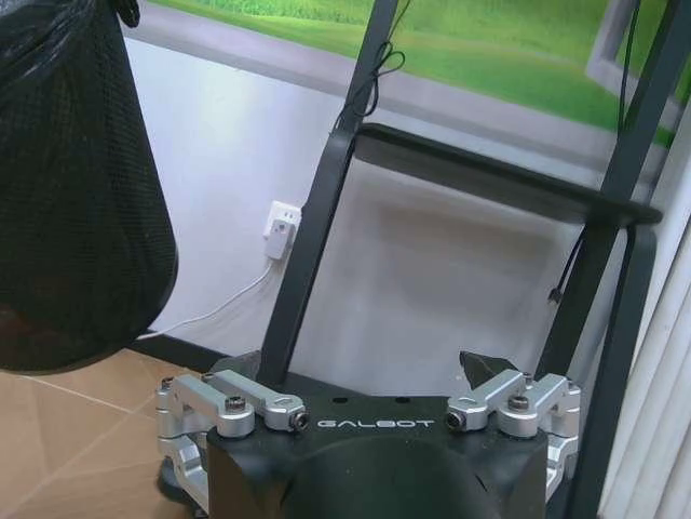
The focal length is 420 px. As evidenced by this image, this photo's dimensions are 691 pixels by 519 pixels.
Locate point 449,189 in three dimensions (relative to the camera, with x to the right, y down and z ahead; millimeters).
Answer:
(239, -158, 915)

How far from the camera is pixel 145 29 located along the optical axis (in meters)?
0.93

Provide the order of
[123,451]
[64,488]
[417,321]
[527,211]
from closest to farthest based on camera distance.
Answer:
[64,488] < [123,451] < [527,211] < [417,321]

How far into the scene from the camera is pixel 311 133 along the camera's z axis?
92.9 centimetres

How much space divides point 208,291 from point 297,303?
0.40 metres

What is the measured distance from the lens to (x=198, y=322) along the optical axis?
38.92 inches

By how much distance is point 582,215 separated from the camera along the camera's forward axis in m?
0.73

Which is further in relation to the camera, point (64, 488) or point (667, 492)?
point (667, 492)

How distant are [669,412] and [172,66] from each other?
1229 mm

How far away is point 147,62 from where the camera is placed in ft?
3.09

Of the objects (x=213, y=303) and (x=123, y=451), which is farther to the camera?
(x=213, y=303)

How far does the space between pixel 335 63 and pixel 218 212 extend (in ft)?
1.37

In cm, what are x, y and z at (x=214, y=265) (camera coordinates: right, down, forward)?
(-28.9, 0.7, 97.3)

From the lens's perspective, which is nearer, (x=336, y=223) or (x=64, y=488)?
(x=64, y=488)

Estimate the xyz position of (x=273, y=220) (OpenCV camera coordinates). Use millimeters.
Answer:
(-147, -95, 943)

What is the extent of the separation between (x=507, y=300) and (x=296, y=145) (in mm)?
579

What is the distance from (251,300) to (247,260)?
3.64 inches

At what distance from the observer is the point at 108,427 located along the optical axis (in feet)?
2.31

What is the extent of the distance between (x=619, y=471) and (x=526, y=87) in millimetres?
782

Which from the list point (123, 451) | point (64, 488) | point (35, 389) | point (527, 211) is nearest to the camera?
point (64, 488)

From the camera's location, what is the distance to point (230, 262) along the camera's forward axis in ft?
3.18

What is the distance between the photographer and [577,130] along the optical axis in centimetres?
88.7

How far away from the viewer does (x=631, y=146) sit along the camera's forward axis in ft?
2.53
